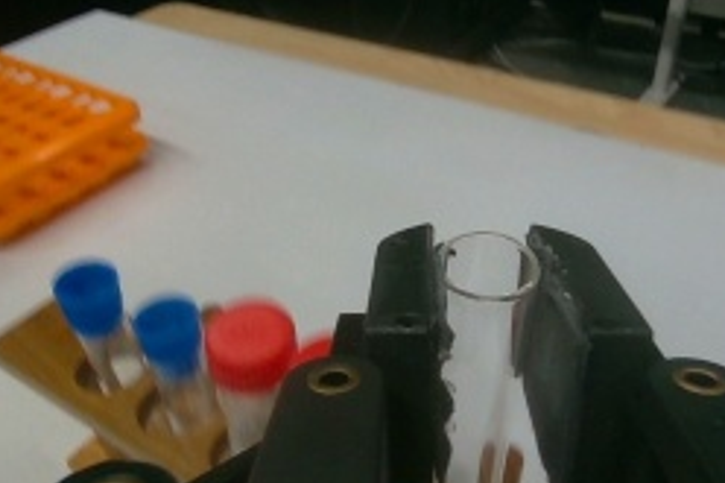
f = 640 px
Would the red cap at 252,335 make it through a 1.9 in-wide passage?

yes

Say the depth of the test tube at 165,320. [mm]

162 mm

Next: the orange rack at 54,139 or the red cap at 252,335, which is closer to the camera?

the red cap

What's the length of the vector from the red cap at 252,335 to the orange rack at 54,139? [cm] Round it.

32 cm

